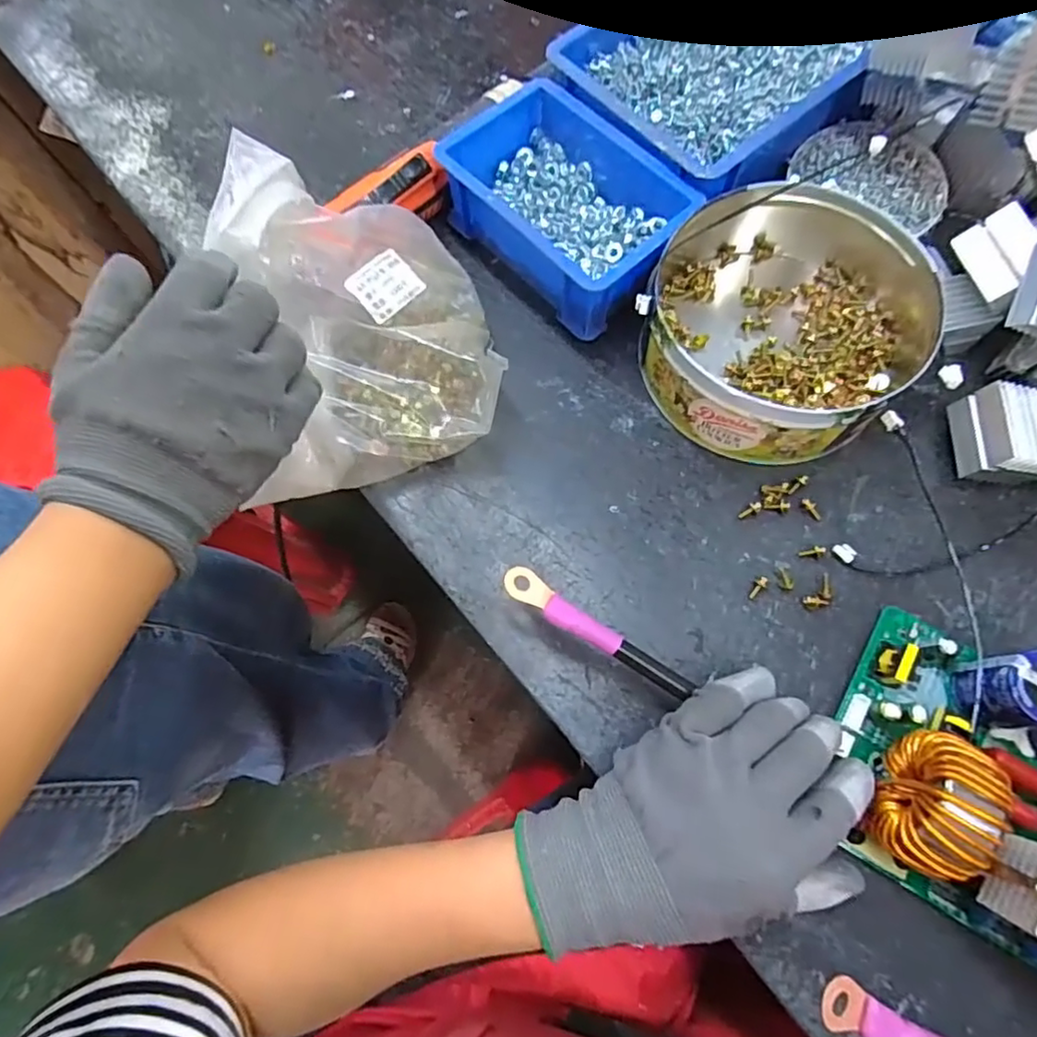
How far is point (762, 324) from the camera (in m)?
0.327
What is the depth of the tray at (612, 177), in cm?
38.7
